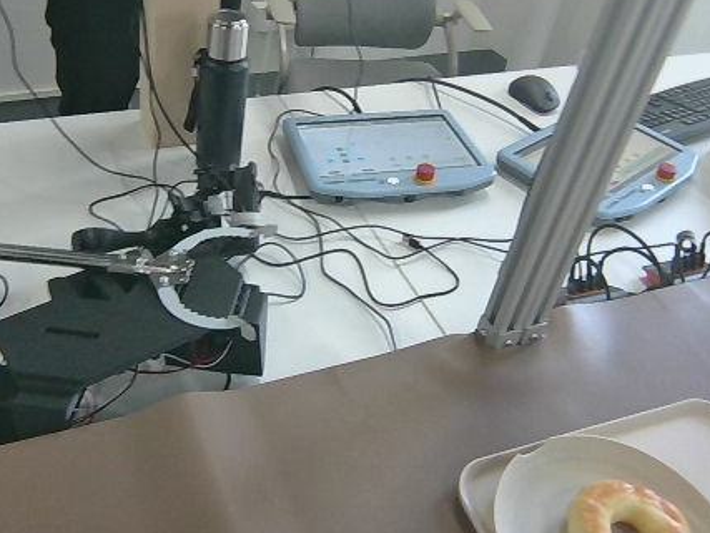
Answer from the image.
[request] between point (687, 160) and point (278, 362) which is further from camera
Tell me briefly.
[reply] Point (687, 160) is farther.
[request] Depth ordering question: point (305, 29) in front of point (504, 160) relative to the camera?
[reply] No.
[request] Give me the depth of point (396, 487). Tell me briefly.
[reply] 67.1 centimetres from the camera.
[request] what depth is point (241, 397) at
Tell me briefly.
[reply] Roughly 70.6 centimetres.
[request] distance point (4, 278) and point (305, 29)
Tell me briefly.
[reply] Around 142.5 centimetres.
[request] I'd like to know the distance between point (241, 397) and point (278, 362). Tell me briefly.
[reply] 18.6 centimetres or so.
